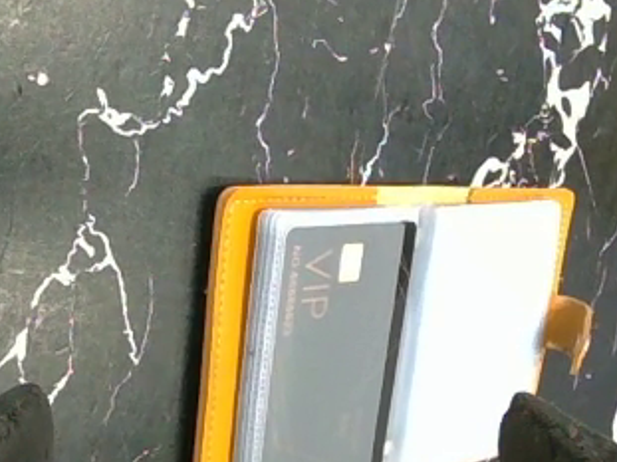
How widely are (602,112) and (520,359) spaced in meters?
0.102

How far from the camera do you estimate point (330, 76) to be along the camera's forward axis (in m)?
0.242

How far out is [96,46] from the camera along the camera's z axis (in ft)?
0.637

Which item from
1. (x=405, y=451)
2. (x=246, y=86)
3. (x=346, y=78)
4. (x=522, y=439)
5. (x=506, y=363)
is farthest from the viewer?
(x=506, y=363)

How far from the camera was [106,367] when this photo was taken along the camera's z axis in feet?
0.695

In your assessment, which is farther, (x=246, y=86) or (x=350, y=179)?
(x=350, y=179)

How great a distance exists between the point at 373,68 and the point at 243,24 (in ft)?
0.158

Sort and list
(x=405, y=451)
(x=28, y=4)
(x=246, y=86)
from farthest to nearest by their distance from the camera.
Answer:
(x=405, y=451), (x=246, y=86), (x=28, y=4)

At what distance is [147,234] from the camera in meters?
0.213

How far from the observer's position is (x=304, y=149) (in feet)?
0.790

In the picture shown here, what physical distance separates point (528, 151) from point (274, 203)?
12.0 centimetres

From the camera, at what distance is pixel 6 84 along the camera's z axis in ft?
0.599

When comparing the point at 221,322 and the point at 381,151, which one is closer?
the point at 221,322

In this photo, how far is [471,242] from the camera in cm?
28.0

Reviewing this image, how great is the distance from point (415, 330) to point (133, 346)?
9.6 centimetres

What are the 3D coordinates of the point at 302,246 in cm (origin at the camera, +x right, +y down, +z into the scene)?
(-0.2, 0.5, 22.9)

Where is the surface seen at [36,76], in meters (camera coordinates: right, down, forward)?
(-0.059, -0.033, 0.187)

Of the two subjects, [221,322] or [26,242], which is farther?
[221,322]

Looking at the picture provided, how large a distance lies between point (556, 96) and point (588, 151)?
3.3 cm

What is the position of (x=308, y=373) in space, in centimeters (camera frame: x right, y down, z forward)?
(0.0, 4.1, 24.2)

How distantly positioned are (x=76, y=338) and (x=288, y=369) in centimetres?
6.0

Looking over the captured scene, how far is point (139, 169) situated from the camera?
20.8 centimetres

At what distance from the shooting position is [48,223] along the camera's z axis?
195 mm
